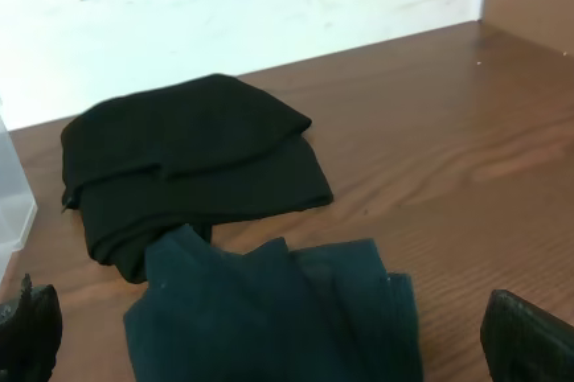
is it lined up with the teal cloth seen at (274, 313) within 5cm or not
Answer: no
Approach-axis distance from fingertips to the teal cloth seen at (274, 313), please.
Answer: about 11.4cm
